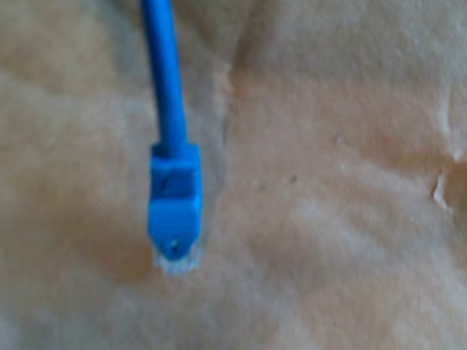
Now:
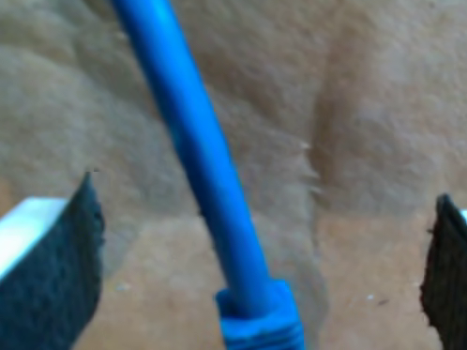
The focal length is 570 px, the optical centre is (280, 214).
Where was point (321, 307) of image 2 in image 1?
[220, 183]
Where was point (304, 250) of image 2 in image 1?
[215, 140]
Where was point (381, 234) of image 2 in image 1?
[267, 141]
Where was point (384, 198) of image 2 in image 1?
[273, 116]
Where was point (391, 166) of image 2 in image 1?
[281, 96]
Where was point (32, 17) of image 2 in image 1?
out of view
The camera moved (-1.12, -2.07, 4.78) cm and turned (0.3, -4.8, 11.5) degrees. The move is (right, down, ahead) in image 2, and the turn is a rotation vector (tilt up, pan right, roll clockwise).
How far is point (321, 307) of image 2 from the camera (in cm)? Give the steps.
Same point in image 1: (220, 183)
Lens distortion: small
Without the rotation = (220, 183) rotated by (-0.3, 4.8, -11.5) degrees = (263, 194)
Parallax in y = 194 - 307 = -113 px
Pixels from centre = 194 - 214 = -20 px
Depth = (focal length × move down - pixels from centre × move ahead) / parallax = (570 × (-2.07) - (-20) × 4.78) / (-113) = (-1179.9 - (-95.6)) / (-113) = -1084.3 / (-113) = 9.6 cm
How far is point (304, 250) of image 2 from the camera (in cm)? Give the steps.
Same point in image 1: (215, 140)
Lens distortion: small
Without the rotation = (215, 140) rotated by (-0.3, 4.8, -11.5) degrees = (250, 153)
Parallax in y = 153 - 250 = -97 px
Pixels from centre = 153 - 214 = -61 px
Depth = (focal length × move down - pixels from centre × move ahead) / parallax = (570 × (-2.07) - (-61) × 4.78) / (-97) = (-1179.9 - (-291.58)) / (-97) = -888.32 / (-97) = 9.2 cm
